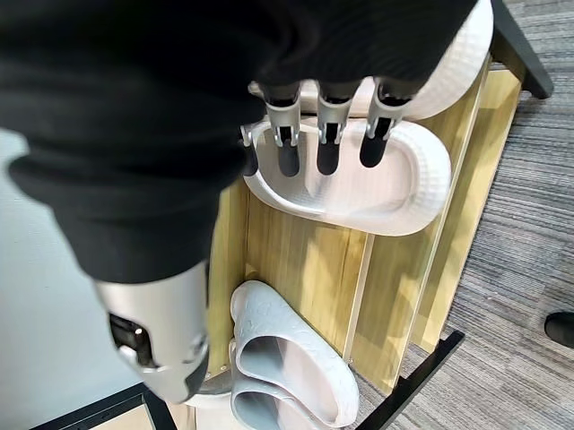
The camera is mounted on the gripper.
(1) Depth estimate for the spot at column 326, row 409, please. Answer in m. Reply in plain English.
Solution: Roughly 0.303 m from the viewpoint.
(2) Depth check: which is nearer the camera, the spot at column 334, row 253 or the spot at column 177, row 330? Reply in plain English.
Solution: Closer: the spot at column 177, row 330
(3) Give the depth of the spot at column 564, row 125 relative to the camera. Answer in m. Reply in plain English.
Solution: Close to 0.434 m.
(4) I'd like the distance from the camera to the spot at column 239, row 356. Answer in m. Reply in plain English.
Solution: Approximately 0.341 m.
